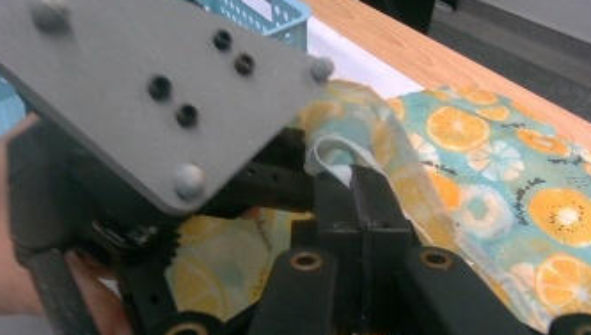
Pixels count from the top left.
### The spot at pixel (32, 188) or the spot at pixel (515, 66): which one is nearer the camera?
spot at pixel (32, 188)

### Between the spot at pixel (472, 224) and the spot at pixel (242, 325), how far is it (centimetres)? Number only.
22.9

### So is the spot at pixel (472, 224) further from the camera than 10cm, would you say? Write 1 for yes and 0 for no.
1

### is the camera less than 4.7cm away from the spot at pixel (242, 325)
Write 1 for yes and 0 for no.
0

